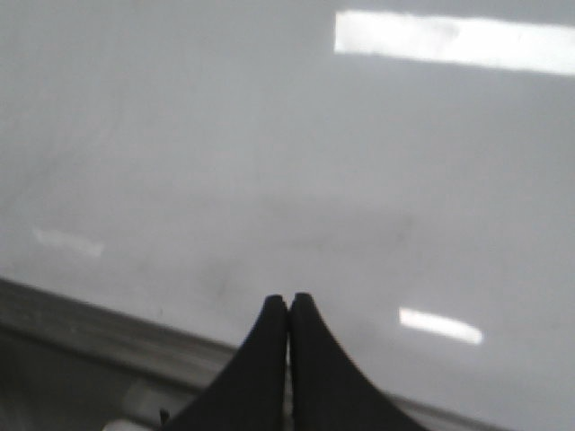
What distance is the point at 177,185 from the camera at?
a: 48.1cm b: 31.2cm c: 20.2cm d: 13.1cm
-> c
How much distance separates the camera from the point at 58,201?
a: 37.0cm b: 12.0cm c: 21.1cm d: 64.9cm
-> c
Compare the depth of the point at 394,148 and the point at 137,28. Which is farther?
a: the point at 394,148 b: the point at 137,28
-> b
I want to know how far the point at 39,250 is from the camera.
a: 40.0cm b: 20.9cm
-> b
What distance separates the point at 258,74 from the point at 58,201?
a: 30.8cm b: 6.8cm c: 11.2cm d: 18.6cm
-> c
